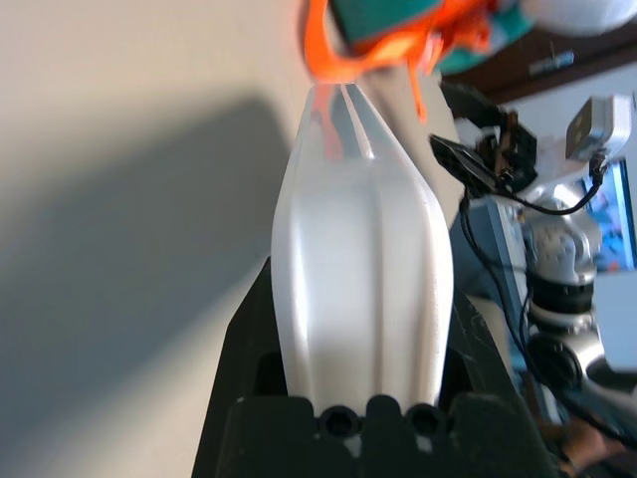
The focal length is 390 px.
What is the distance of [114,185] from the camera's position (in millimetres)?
164

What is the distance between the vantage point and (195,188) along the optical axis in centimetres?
20.1

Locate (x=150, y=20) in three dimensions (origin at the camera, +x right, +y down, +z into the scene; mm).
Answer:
(-84, -109, 189)

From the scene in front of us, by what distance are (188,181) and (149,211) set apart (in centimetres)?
2.9

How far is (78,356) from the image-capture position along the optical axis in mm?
143

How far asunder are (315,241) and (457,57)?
417 mm

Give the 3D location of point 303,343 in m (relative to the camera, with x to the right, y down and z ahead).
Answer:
(-0.003, 0.019, 0.073)

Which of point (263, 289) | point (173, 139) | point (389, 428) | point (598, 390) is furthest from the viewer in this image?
point (598, 390)

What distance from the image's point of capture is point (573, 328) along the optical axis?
0.482 meters

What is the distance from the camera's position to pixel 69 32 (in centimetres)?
15.5

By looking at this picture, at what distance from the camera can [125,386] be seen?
15.7 centimetres

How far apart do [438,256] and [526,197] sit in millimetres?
419

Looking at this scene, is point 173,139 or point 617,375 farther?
point 617,375

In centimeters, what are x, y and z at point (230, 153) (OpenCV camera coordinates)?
(-5.3, -5.2, 22.6)

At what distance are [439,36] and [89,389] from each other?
393mm

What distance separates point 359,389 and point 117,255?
0.130 meters

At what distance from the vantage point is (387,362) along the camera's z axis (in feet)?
0.239

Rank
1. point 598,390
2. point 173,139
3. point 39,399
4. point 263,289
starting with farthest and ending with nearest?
point 598,390 → point 173,139 → point 39,399 → point 263,289

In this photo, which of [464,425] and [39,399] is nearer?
[464,425]

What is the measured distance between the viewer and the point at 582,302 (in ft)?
1.556

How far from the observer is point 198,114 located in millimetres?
208

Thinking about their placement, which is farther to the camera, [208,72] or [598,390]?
[598,390]
